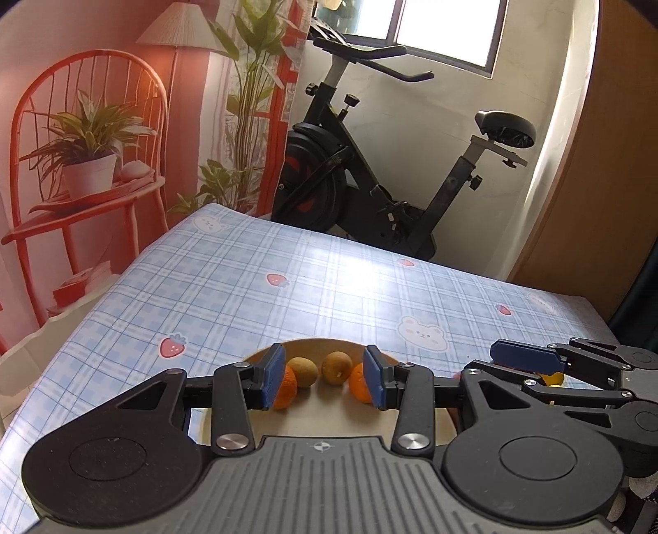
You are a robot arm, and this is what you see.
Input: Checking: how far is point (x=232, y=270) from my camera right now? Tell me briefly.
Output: Roughly 37.7 cm from the viewpoint.
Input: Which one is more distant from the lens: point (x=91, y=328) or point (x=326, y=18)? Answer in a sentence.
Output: My answer is point (x=326, y=18).
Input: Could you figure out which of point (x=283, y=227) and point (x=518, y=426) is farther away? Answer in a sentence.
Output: I'd go with point (x=283, y=227).
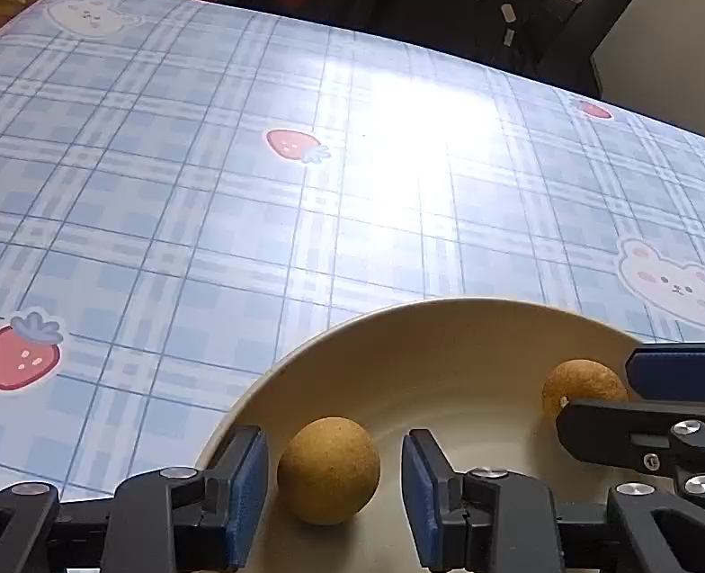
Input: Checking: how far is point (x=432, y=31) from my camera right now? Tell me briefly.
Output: Roughly 105.1 cm from the viewpoint.
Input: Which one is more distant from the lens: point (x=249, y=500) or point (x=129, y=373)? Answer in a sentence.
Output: My answer is point (x=129, y=373).
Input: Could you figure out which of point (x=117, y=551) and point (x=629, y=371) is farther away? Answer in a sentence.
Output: I'd go with point (x=629, y=371).
